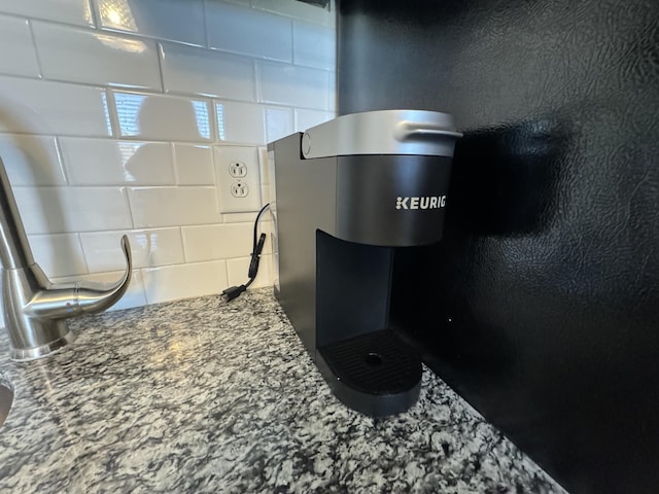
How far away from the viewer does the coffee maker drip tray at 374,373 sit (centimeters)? 36.8 centimeters
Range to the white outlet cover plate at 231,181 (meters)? 0.574 meters
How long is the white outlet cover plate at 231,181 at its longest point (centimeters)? 11.2 centimeters
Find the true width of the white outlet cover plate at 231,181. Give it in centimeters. 7.6 centimeters
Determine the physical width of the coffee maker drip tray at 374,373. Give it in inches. 4.6 inches
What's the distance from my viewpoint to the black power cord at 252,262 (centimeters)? 62.2 centimeters
